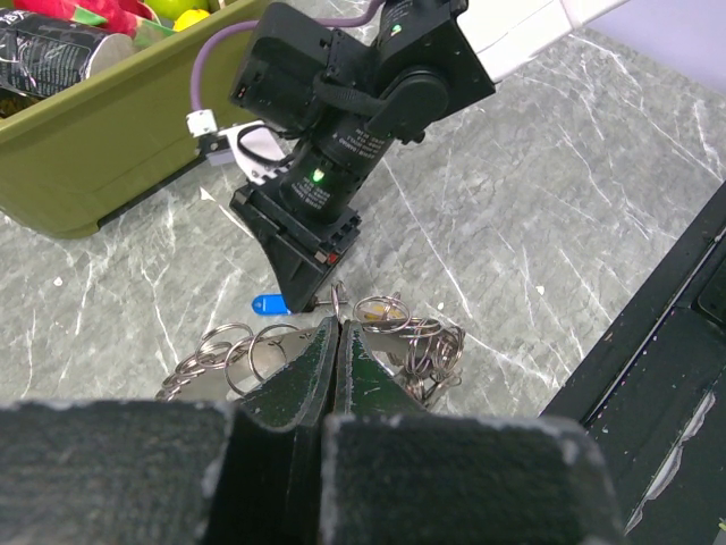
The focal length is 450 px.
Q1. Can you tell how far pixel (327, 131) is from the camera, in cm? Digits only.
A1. 31.8

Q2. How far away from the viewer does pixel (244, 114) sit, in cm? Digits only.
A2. 52.0

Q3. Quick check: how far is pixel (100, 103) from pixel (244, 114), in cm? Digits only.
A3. 17.2

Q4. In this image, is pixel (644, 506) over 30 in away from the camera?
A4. No.

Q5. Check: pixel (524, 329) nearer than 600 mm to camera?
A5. Yes.

